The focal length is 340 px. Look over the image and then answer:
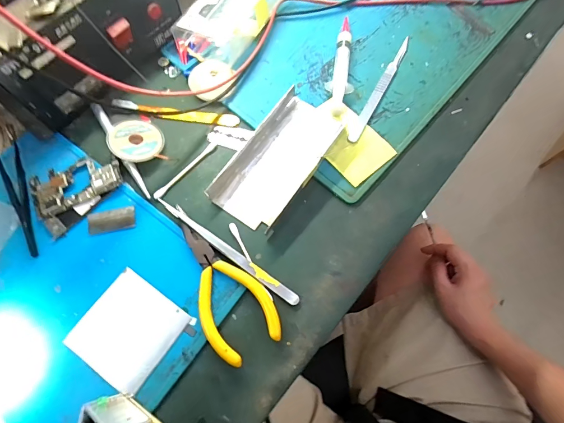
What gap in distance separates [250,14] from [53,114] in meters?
0.196

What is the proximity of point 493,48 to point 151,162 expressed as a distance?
0.348 metres

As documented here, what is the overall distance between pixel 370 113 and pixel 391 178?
65 millimetres

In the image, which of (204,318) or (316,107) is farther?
(316,107)

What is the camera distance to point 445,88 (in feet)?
1.040

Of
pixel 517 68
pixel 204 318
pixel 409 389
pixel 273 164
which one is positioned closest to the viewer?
pixel 204 318

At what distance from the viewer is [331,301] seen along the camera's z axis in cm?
25.6

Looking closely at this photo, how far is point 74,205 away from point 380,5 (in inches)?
14.05

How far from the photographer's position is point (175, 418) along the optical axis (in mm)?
229

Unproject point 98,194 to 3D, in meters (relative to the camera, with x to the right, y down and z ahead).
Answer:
(-0.154, -0.014, 0.282)

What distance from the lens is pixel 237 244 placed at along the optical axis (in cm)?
27.2

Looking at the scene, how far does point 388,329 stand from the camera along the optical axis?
0.518 m

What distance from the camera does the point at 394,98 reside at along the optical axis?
31.5 centimetres

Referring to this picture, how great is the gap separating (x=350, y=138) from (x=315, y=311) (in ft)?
0.496

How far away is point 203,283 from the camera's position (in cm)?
25.5

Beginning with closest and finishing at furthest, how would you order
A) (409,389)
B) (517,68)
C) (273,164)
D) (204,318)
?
(204,318)
(273,164)
(517,68)
(409,389)

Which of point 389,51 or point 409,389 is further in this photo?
point 409,389

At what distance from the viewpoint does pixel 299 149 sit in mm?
289

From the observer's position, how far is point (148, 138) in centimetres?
29.8

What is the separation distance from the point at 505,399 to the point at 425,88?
0.405 metres

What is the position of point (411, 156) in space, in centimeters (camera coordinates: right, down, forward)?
(11.4, -4.9, 29.7)

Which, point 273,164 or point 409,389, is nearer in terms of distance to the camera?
point 273,164

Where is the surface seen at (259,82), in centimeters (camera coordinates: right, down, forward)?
(-2.1, -12.4, 32.4)
